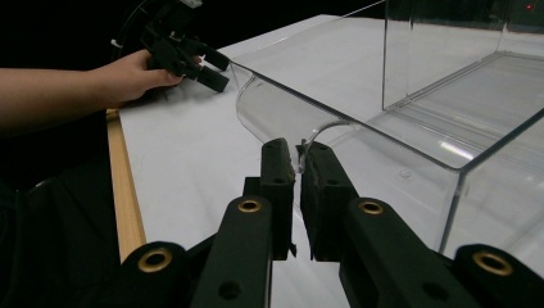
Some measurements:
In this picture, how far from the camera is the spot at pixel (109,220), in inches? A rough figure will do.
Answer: Roughly 12 inches
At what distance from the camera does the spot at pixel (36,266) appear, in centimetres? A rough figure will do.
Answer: Roughly 25 centimetres
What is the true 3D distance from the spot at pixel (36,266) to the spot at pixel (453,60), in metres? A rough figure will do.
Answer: Roughly 0.44 metres
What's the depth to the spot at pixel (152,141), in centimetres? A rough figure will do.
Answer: Roughly 33 centimetres
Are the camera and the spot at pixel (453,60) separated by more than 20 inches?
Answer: No
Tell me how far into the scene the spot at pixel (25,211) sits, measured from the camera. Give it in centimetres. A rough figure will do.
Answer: Roughly 30 centimetres
